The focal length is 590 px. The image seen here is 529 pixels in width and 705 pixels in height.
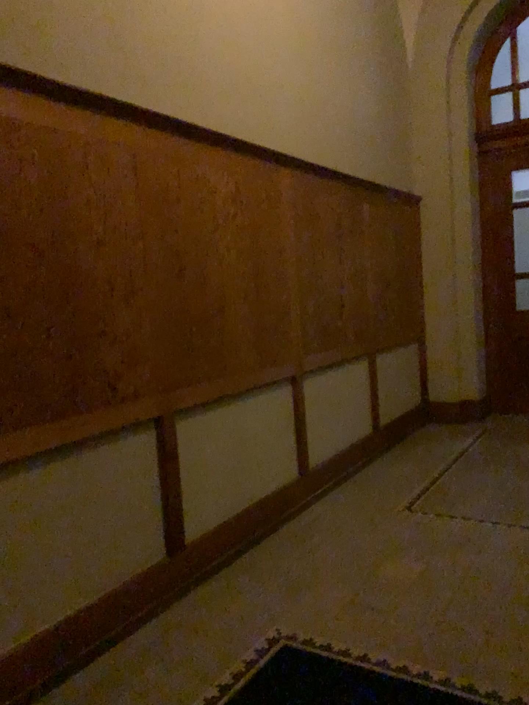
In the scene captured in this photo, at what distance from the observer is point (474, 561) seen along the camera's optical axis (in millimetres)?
2938

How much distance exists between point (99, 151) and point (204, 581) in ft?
6.74

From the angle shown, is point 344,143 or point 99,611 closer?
point 99,611

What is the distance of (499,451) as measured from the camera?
15.5 ft

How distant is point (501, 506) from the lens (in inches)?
141

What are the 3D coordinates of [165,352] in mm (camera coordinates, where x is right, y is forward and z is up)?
(-459, 2771, -36)

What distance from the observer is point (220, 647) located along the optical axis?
2.36 metres

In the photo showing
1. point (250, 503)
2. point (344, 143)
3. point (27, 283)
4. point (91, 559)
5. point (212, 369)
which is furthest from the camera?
point (344, 143)

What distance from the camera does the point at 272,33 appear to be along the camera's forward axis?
3715mm

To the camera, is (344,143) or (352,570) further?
(344,143)

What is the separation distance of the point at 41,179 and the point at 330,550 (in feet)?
7.54

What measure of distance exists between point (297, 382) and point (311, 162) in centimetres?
151

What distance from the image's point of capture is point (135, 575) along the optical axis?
2609mm

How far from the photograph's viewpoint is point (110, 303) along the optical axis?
247cm

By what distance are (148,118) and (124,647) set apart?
2284 millimetres

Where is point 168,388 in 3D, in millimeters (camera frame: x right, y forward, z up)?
(-450, 2795, -206)

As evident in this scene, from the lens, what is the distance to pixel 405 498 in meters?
3.85

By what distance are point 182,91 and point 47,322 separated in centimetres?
145

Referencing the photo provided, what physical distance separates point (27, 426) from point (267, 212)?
1.99 metres

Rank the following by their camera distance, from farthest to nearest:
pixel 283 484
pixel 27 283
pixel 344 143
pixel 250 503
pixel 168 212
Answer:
1. pixel 344 143
2. pixel 283 484
3. pixel 250 503
4. pixel 168 212
5. pixel 27 283

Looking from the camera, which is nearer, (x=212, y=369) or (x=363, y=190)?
(x=212, y=369)

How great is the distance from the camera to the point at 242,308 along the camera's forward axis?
10.8 feet

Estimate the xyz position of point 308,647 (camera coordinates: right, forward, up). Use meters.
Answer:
(0.18, 2.32, -1.19)
